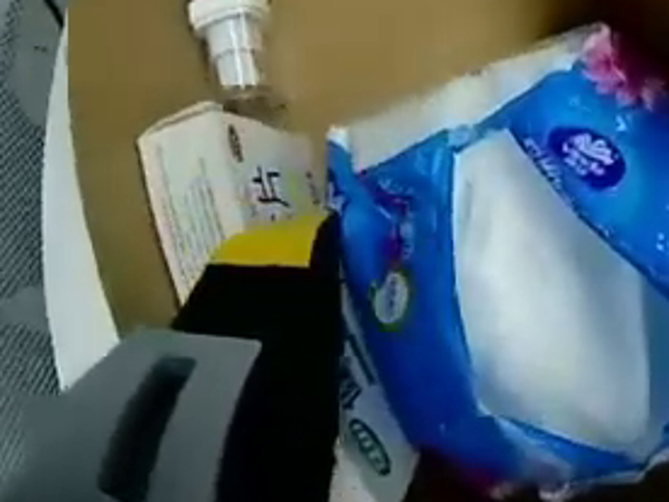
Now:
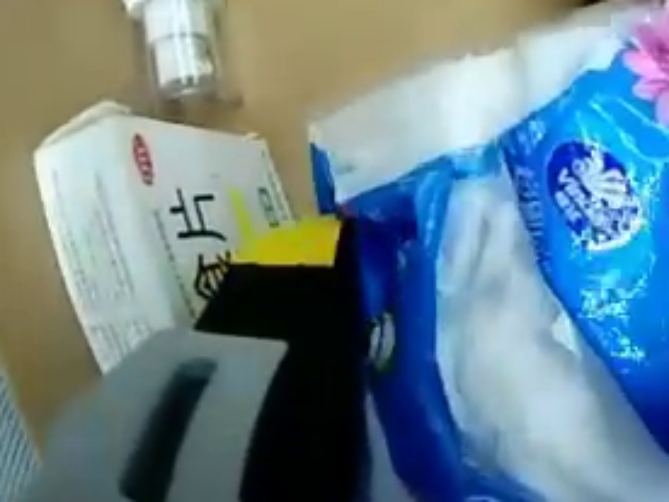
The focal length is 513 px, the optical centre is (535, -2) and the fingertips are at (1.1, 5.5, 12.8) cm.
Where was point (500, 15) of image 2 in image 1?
[491, 42]
